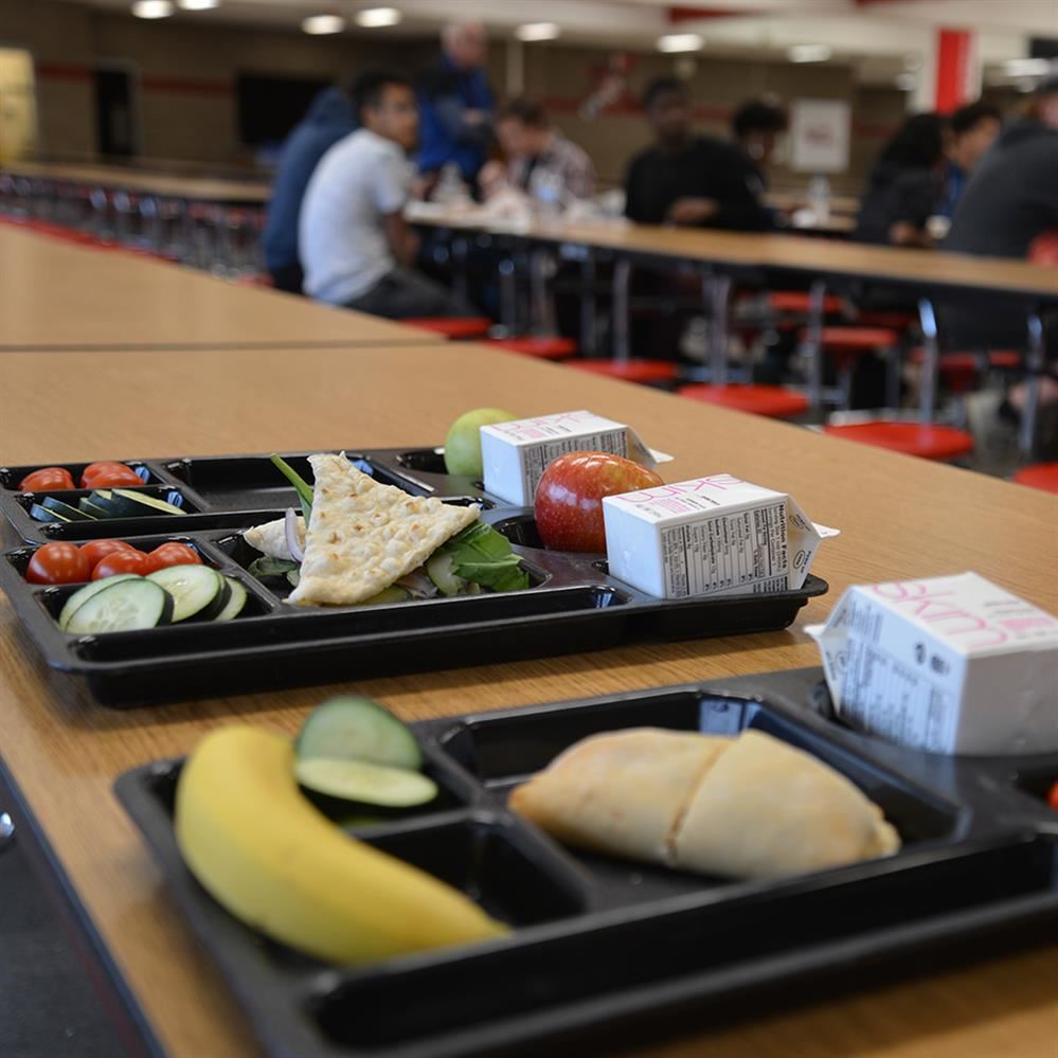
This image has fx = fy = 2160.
> Planning a pinch grasp on the milk carton at pixel (709, 539): how wide is it?
0.06 metres
> Could a parallel gripper set to 0.08 metres close around the red apple at pixel (584, 498)?
Yes
> Please, the length of the pita sandwich at pixel (704, 804)?
0.14 metres
> Please tell me how long the cucumber slice at pixel (365, 783) is.
0.05 metres
> What does the milk carton at pixel (709, 539) measure lengthwise?
0.11 metres
> What's the banana's width?
0.04 metres
